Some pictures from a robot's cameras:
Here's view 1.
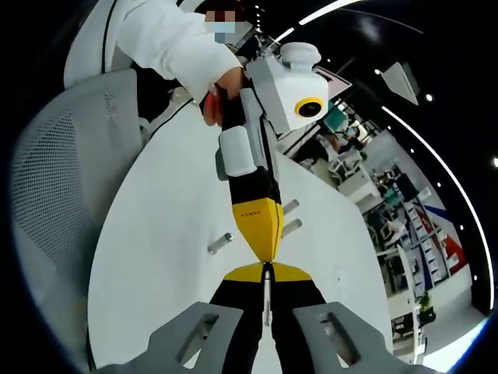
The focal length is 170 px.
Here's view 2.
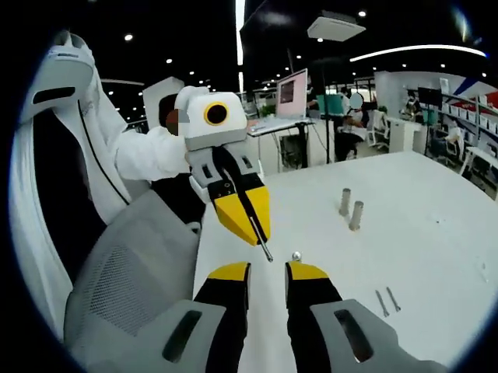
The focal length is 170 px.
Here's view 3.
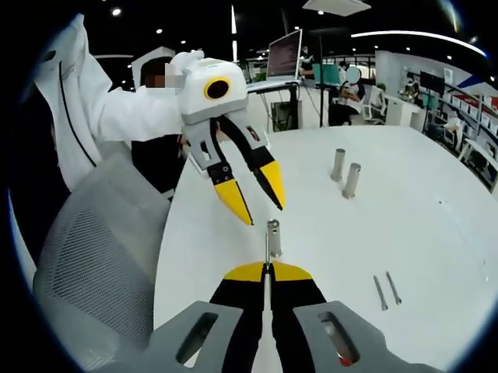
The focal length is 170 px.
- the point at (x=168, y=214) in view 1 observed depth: 24.0 centimetres.
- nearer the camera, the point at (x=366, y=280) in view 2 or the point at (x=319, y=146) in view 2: The point at (x=366, y=280) in view 2.
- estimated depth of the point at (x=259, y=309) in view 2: 20.0 centimetres.
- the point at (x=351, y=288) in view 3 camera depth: 15.0 centimetres.
